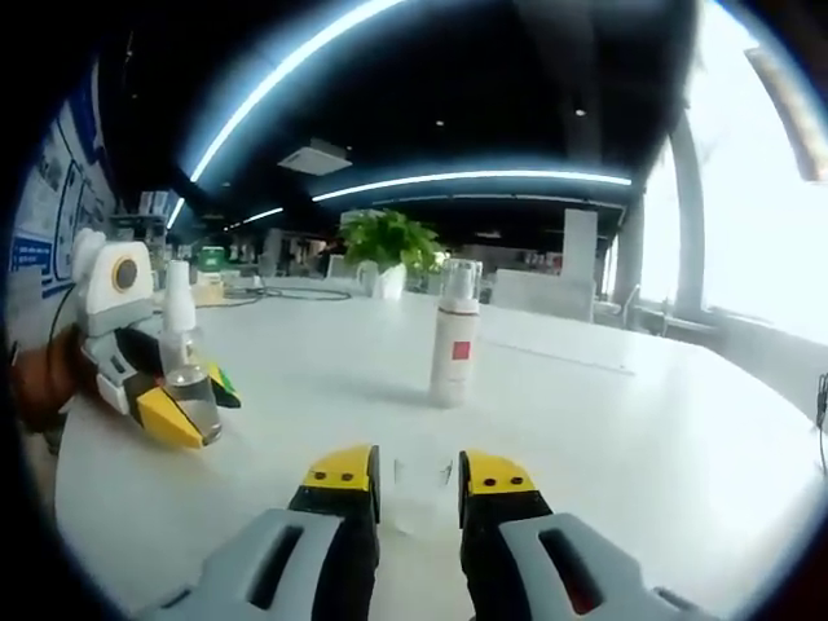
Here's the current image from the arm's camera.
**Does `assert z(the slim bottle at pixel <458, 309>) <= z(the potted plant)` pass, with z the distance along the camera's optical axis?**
yes

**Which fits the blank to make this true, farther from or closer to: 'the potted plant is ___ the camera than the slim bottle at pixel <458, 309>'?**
farther from

